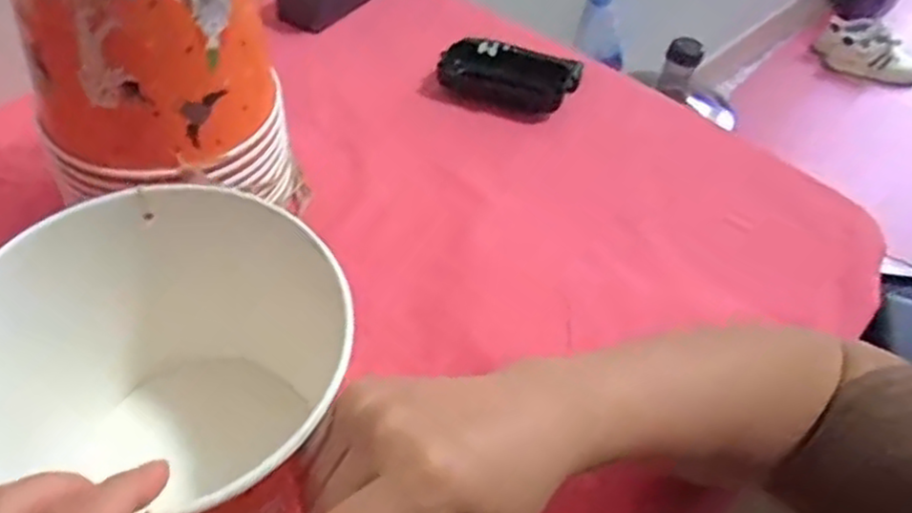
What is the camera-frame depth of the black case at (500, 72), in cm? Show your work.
Opposite edges: (438, 59), (572, 93)
True span across the line of sight ≈ 12.3 cm
Span in pixels = √((572 − 438)² + (93 − 59)²) = 138 px
Focal length ≈ 730 px
Distance = focal length × true span / span in pixels = 730 × 12.3 / 138 = 65.1 cm
